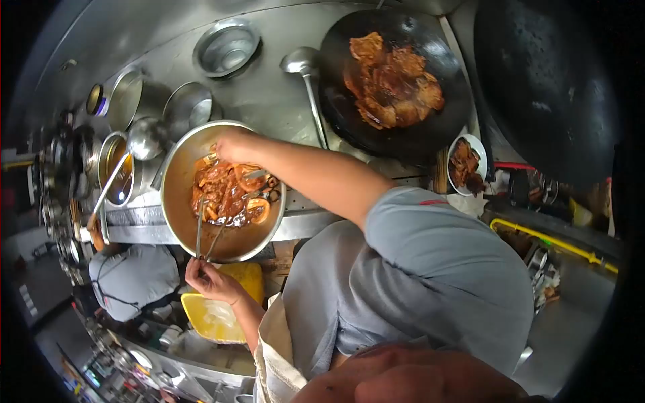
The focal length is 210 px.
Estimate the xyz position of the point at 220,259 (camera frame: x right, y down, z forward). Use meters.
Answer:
(-0.232, 0.170, 0.458)

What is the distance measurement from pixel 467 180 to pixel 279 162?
69.9 centimetres

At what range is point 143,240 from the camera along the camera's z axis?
0.641m

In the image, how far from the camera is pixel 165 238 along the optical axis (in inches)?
24.03

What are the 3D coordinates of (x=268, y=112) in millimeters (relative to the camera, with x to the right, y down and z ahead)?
(-140, -247, 603)

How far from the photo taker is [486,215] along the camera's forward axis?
1.322m

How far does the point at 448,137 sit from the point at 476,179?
0.211m

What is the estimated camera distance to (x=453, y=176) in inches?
23.52

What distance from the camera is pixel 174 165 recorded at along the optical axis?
0.478 meters

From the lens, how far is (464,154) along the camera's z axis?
587mm

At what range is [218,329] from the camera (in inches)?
37.10

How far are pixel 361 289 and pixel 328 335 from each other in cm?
6.7

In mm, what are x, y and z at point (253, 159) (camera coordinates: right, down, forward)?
(-100, -53, 333)

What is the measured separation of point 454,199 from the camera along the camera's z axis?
887mm

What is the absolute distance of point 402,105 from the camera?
519mm
